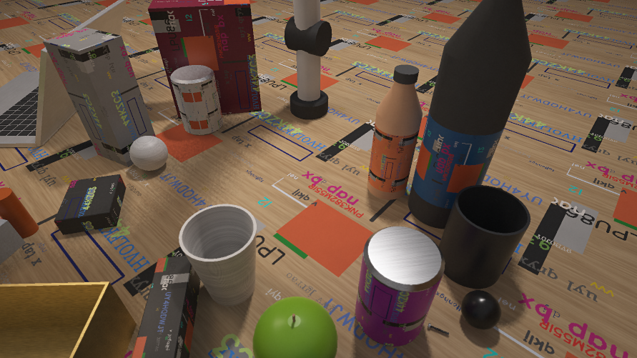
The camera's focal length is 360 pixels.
3D dist the point at (405, 137) to the bottle at (395, 136): 0.5 inches
more remote of the mug at (476, 245) and the ball at (149, 153): the ball
distance between the mug at (476, 245) and the point at (613, 184): 14.4 inches
measured depth of the cylinder at (16, 213): 17.9 inches
proximity winner the bottle at (395, 136) vs the point at (209, 77): the bottle at (395, 136)
range the cylinder at (16, 213) to the point at (278, 309): 15.0 inches
depth margin the point at (405, 137) over the point at (278, 309): 5.6 inches
straight-line distance the point at (209, 77) to the ball at (149, 153): 6.6 inches
